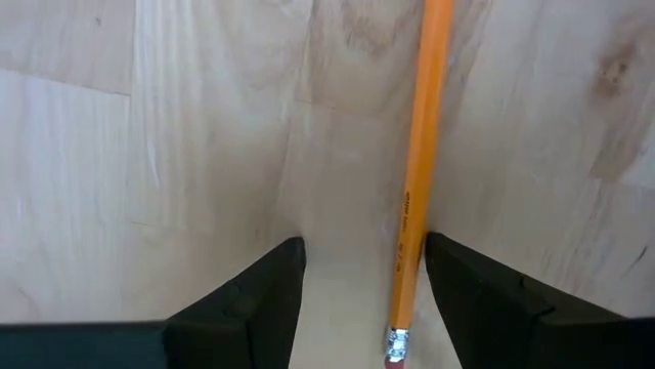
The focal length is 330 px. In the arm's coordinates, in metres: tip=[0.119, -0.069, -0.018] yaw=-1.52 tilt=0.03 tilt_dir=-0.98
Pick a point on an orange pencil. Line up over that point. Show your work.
Orange pencil: pixel (415, 206)
Spot straight below the gripper: (360, 245)
Gap right in the image ~ 0.013 m
Gap up in the image ~ 0.019 m
Image right, in the arm's axes = (cos(yaw), sin(yaw)) = (cos(-1.52), sin(-1.52)) = (0.051, -0.999)
Image up, in the arm's axes = (-sin(yaw), cos(yaw)) = (0.999, 0.051)
Move = gap right * image right + gap up * image up = 0.013 * (0.051, -0.999) + 0.019 * (0.999, 0.051) = (0.020, -0.012) m
Target = tip + move = (0.119, -0.069) + (0.020, -0.012) = (0.139, -0.081) m
Length of the move = sqrt(0.020**2 + (-0.012)**2) = 0.023 m
Lined up before moving (within 0.02 m)? 0.023 >= 0.02, so no
